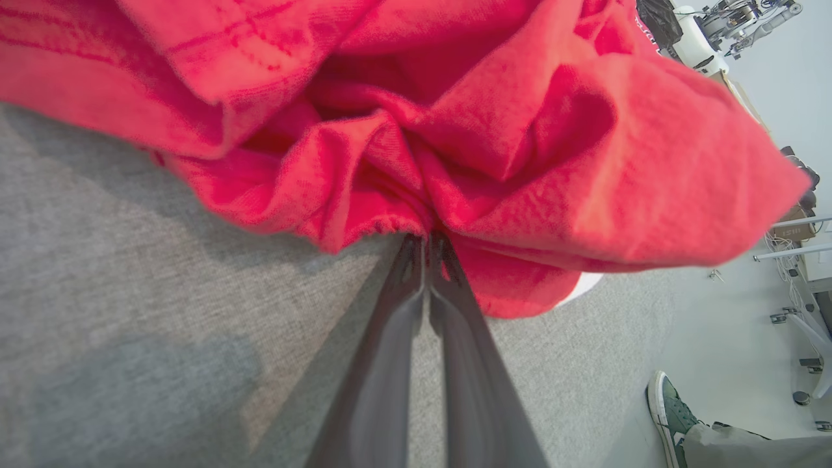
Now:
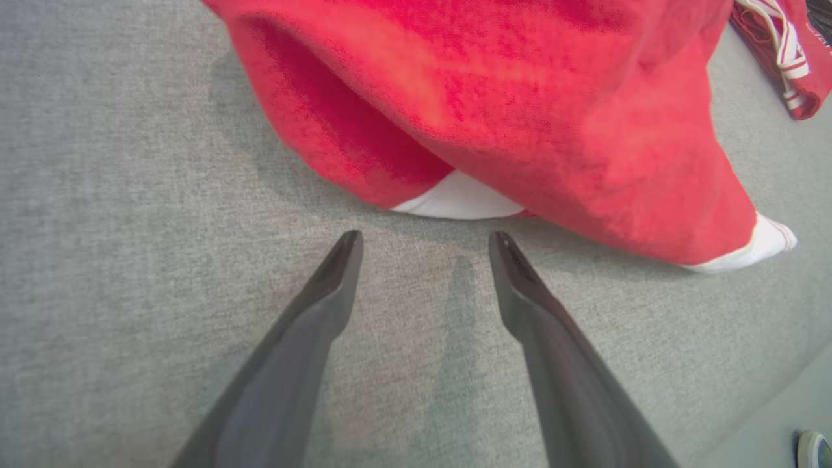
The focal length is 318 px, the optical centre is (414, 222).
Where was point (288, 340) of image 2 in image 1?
moved
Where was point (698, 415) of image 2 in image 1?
out of view
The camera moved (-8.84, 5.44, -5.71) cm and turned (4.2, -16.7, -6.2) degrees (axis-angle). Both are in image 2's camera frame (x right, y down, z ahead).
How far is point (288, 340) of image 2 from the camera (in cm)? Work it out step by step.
Match in image 1: it moved, so can't triangulate
Depth by eye ~ 6.7 cm
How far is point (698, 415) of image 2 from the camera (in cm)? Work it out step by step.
Match in image 1: out of view, so can't triangulate
Depth by eye ~ 15.1 cm
